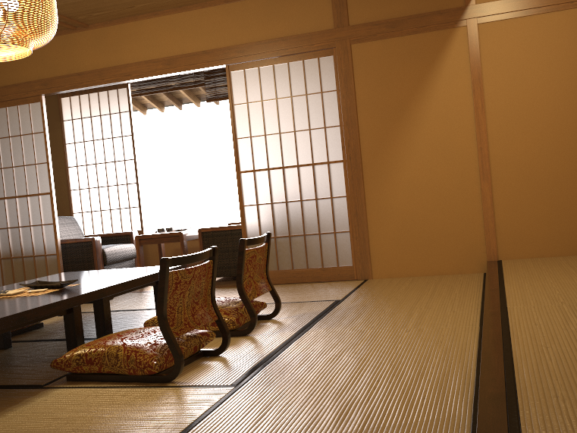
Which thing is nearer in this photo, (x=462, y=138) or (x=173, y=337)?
(x=173, y=337)

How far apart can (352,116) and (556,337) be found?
3.17 meters

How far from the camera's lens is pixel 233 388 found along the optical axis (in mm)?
2735

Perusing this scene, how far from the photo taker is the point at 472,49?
5229 mm

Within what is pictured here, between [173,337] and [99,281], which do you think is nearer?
[173,337]

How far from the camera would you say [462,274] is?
5313 mm

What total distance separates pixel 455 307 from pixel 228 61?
3.02 m

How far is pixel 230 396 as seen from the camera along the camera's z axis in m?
2.63

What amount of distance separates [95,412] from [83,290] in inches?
44.6

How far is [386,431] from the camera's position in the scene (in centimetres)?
210

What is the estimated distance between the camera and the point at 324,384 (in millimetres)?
2660

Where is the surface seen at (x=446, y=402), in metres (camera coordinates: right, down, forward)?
(0.54, 0.64, 2.32)

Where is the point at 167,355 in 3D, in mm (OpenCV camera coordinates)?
(-542, 623, 3016)

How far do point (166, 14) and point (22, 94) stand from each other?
5.47ft

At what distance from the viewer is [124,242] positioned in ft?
24.5

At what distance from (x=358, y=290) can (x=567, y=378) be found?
2.89m

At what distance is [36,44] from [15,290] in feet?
4.76

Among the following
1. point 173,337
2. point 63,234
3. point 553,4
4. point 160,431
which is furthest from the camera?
point 63,234

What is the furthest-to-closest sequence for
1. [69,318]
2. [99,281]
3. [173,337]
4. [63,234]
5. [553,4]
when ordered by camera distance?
1. [63,234]
2. [553,4]
3. [99,281]
4. [69,318]
5. [173,337]

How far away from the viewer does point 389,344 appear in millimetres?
3228

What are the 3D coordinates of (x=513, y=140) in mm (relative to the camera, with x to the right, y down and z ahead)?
(1736, -584, 5190)

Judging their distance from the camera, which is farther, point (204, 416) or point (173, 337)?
point (173, 337)

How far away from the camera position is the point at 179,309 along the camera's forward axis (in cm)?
301
